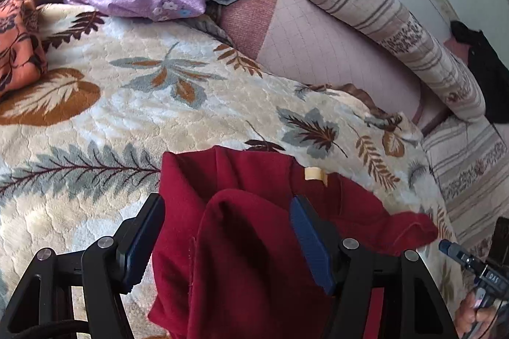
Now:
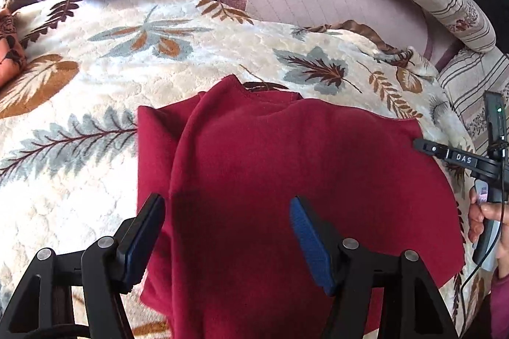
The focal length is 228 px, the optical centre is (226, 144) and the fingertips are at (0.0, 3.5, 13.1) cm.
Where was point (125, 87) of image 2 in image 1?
[145, 126]
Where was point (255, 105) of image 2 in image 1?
[259, 169]
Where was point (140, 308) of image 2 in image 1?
[145, 323]
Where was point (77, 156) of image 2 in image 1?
[97, 185]
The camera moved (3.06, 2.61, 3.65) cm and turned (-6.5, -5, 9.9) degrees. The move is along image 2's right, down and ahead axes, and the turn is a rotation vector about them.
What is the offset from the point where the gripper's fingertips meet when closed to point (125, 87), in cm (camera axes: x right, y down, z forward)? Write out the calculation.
Same point in image 1: (145, 126)
Lens distortion: too large to triangulate
Estimated depth ≈ 22.2 cm
Right of the camera ≈ -10.8 cm
Down from the camera ≈ -6.1 cm
From the fingertips = (right, down, depth) - fingertips = (-10.8, -6.1, 22.2) - (0.0, 3.5, 13.1) = (-10.8, -9.6, 9.1) cm
Between the fingers? no
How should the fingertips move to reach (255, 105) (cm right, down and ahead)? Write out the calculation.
Same point in image 1: (259, 169)
Lens distortion: small
Without the rotation = (259, 169) rotated by (6.5, 5, -9.9) degrees = (281, 136)
Disparity in y = 136 - 105 = 31 px
Pixels from centre = 136 - 144 = -8 px
Depth = (focal length * move down - pixels from centre * move ahead) / disparity = (228 * 2.61 - (-8) * 3.65) / 31 = (595.08 - (-29.2)) / 31 = 624.28 / 31 = 20.1 cm
Right of the camera = (x - centre x) * depth / focal length = (255 - 226) * 20.1 / 228 = 2.6 cm
Down from the camera = (y - centre y) * depth / focal length = (105 - 144) * 20.1 / 228 = -3.4 cm
From the fingertips = (right, down, depth) - fingertips = (2.6, -3.4, 20.1) - (0.0, 3.5, 13.1) = (2.6, -6.9, 7.0) cm
Between the fingers? no
